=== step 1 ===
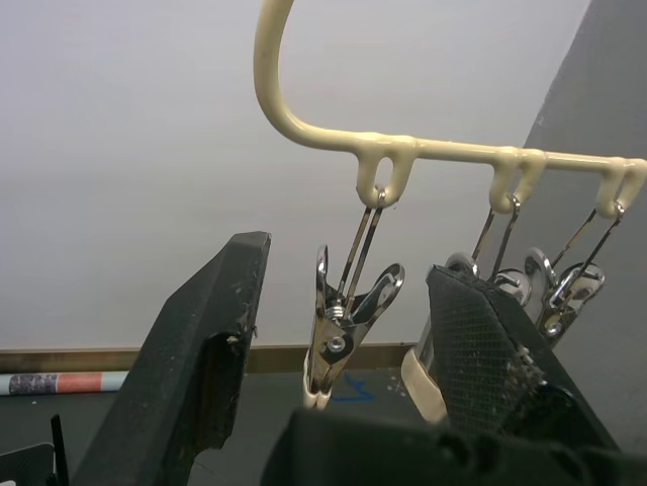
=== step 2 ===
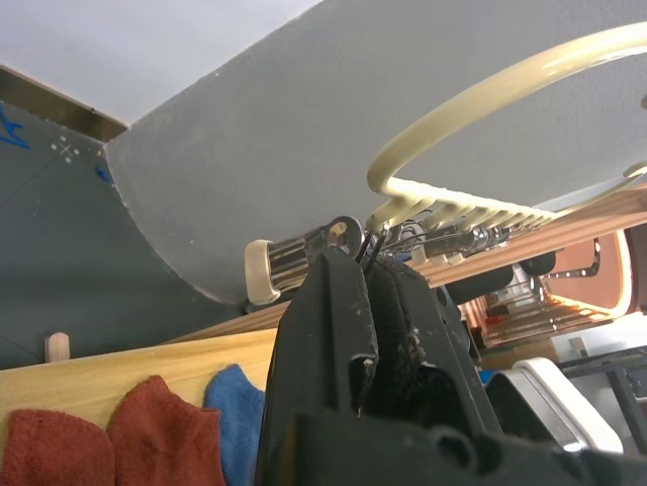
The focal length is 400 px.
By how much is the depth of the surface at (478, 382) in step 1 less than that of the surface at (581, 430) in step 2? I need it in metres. 0.063 m.
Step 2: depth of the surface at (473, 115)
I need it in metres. Around 0.069 m.
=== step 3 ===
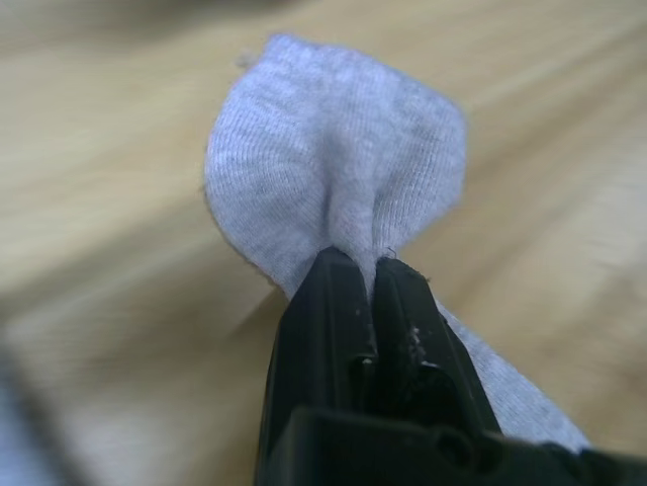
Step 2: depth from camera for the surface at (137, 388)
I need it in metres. Around 0.288 m.
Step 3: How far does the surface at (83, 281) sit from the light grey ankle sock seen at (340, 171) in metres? Around 0.074 m.
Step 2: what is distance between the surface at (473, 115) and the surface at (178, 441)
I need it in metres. Around 0.302 m.
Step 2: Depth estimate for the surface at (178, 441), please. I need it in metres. Around 0.286 m.
